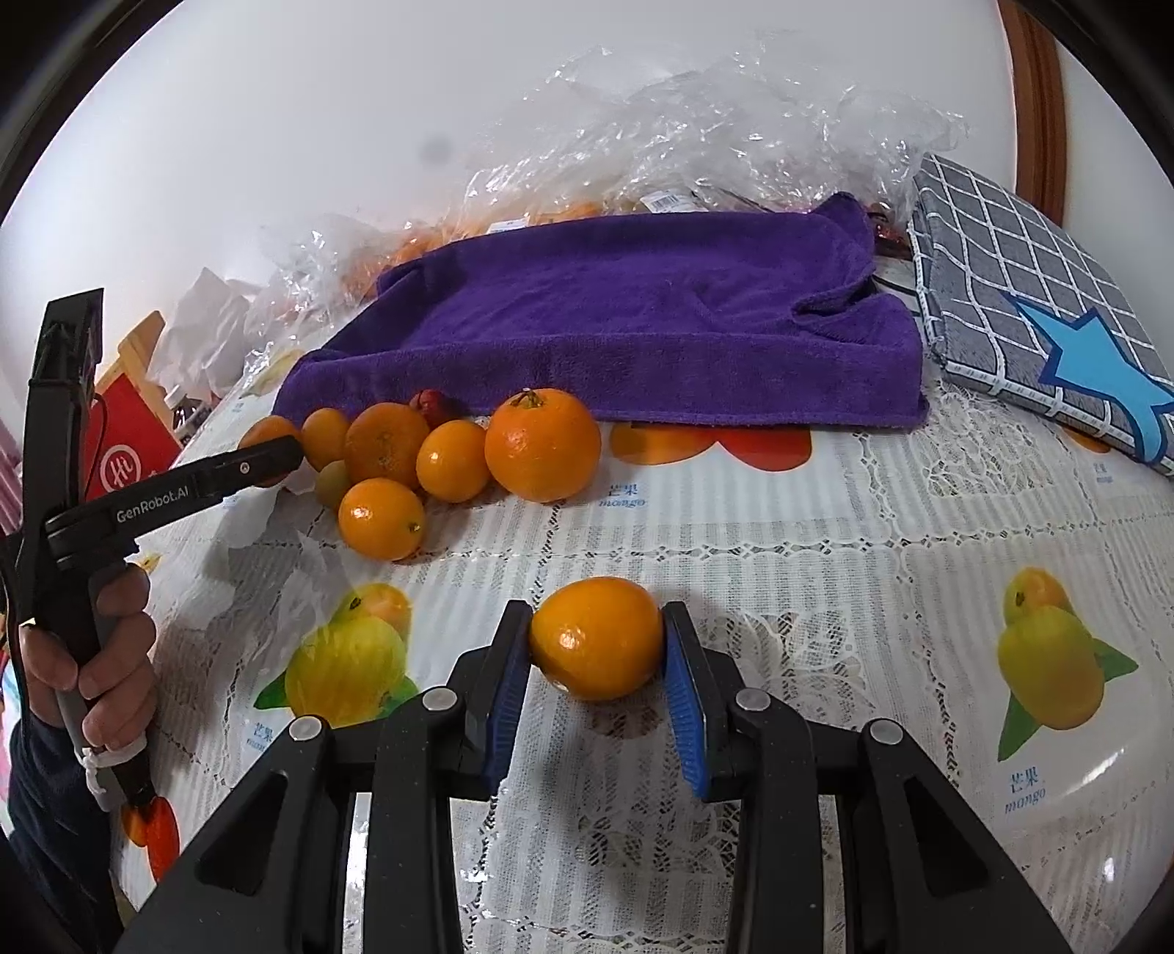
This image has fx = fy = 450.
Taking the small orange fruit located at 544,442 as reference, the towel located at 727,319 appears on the right side in the photo.
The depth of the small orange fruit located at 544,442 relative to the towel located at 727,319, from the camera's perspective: closer.
